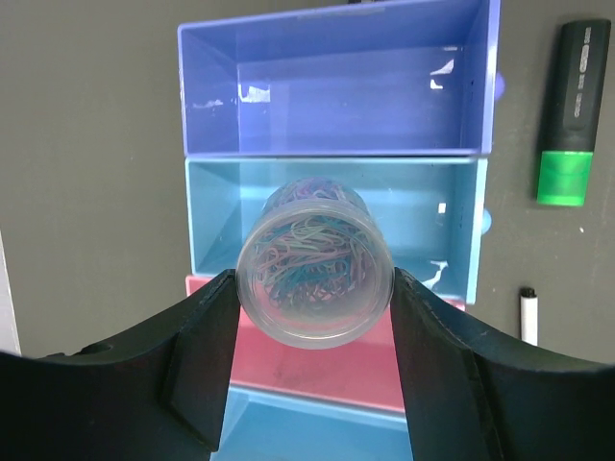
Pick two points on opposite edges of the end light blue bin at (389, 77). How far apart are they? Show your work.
Physical span: about 16.6 cm
Opposite edges: (181, 78), (495, 78)
Apparent span = 495 - 181 = 314 px
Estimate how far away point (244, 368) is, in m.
0.260
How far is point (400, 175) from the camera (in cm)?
26.0
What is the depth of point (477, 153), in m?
0.178
